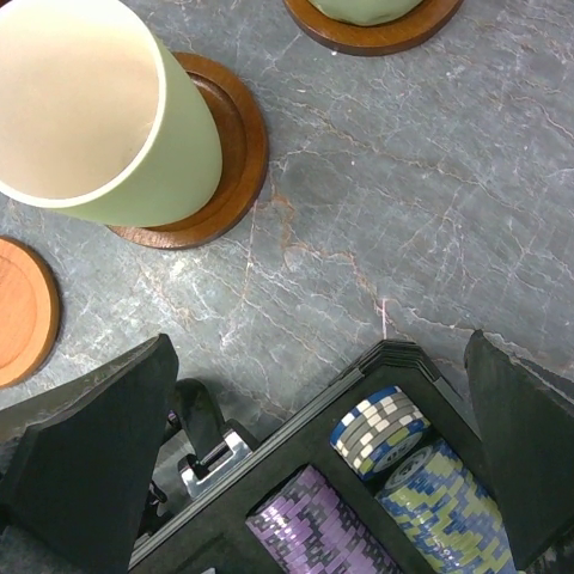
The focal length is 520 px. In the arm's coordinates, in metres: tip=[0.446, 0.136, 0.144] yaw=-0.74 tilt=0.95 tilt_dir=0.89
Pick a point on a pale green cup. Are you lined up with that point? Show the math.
Pale green cup: at (72, 101)
Spot straight below the gripper: (340, 333)
Error right in the picture ≈ -0.118 m
Error up in the picture ≈ 0.106 m
Picture right, in the arm's axes = (cos(yaw), sin(yaw)) = (cos(-0.74), sin(-0.74)) = (0.738, -0.674)
Picture up, in the arm's axes = (-sin(yaw), cos(yaw)) = (0.674, 0.738)
Move = error right × picture right + error up × picture up = -0.118 × (0.738, -0.674) + 0.106 × (0.674, 0.738) = (-0.016, 0.158) m
New position = tip + move = (0.446, 0.136) + (-0.016, 0.158) = (0.430, 0.294) m
Distance to move = √((-0.016)² + 0.158²) = 0.159 m
Lined up (within 0.02 m)? 0.159 ≥ 0.02, so no
